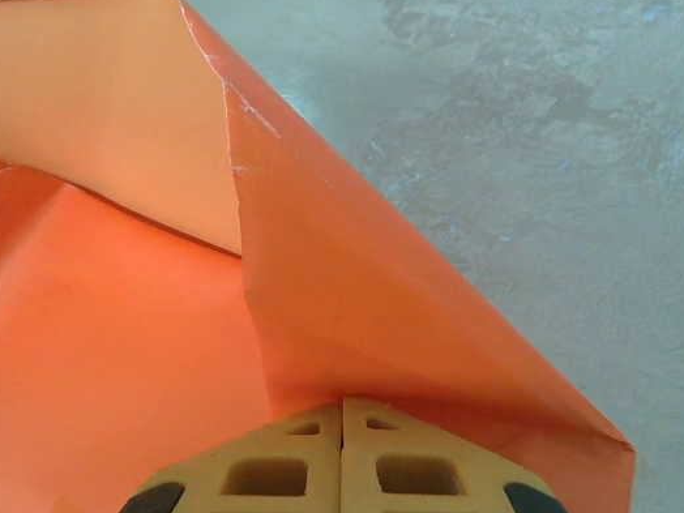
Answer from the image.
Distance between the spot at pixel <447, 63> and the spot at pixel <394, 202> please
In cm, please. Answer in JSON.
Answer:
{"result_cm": 10.5}
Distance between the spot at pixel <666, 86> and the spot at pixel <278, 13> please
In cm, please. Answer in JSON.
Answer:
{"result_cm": 27.0}
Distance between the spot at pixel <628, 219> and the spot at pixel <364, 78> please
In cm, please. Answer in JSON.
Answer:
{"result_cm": 18.2}
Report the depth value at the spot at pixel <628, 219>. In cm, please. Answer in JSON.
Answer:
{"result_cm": 24.9}
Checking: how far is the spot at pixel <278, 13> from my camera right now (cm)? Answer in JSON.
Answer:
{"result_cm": 38.9}
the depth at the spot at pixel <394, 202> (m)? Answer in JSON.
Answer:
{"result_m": 0.290}
